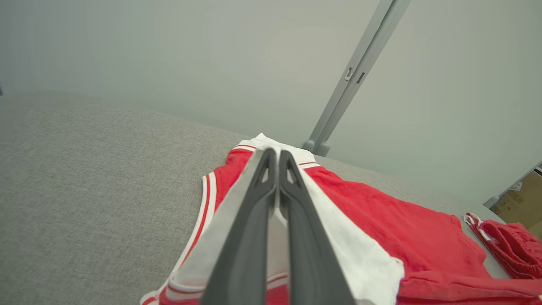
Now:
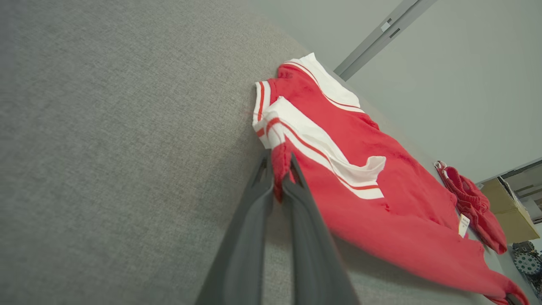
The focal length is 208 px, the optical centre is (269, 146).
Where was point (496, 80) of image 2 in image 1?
[488, 84]
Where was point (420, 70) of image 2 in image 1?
[402, 103]
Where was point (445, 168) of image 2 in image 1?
[481, 225]
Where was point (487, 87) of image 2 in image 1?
[481, 93]
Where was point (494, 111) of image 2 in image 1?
[499, 112]
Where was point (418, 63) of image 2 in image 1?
[396, 98]
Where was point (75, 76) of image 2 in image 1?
out of view
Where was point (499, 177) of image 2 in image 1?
[536, 169]
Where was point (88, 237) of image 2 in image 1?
out of view
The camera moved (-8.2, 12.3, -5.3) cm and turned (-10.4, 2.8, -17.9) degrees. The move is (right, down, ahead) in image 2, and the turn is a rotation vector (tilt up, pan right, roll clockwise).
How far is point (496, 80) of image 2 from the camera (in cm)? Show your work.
In image 1: (488, 84)
Lens distortion: too large to triangulate
Depth ≈ 58.3 cm
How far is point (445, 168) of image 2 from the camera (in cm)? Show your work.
In image 1: (481, 225)
Lens distortion: too large to triangulate
Depth ≈ 42.0 cm
